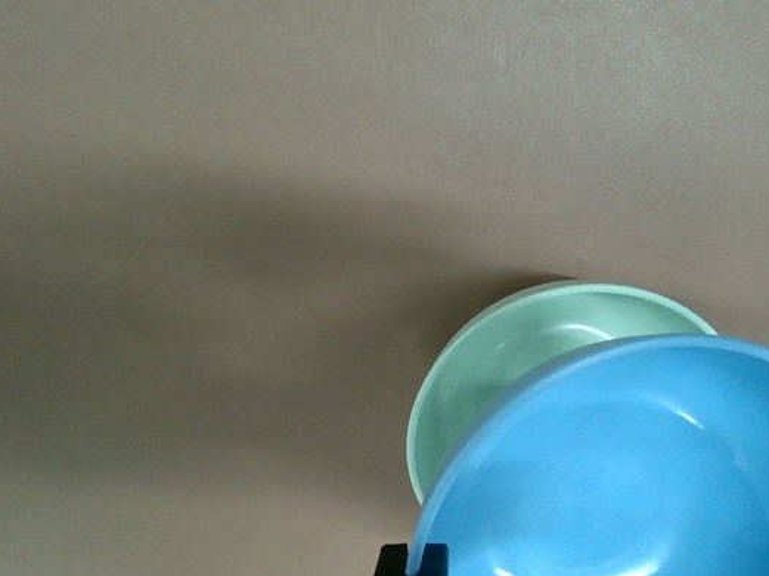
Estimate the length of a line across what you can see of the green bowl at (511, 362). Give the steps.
Physical size ≈ 11.0 cm
Edges: (407, 432), (651, 292)
Size in pixels = √((651 - 407)² + (432 - 292)²) = 281 px
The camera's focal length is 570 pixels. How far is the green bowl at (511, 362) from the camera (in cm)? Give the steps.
Distance = focal length · physical size / size in pixels = 570 · 11.0 / 281 = 22.3 cm
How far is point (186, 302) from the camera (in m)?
0.251
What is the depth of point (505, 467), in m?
0.181
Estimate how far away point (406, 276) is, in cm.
25.0
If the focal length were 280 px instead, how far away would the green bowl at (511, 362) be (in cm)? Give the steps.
Distance = focal length · physical size / size in pixels = 280 · 11.0 / 281 = 11.0 cm
